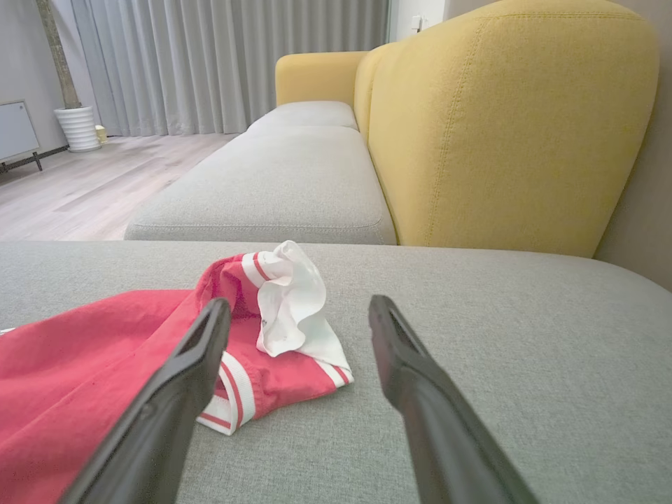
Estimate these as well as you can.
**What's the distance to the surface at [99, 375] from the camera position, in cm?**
Approximately 20.0 cm

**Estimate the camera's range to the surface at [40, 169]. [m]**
Approximately 2.386 m

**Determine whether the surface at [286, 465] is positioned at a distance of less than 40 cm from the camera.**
Yep

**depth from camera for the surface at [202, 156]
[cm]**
Approximately 274.2 cm

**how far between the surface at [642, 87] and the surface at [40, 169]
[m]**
Approximately 3.280 m

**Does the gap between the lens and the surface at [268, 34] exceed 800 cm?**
Nope

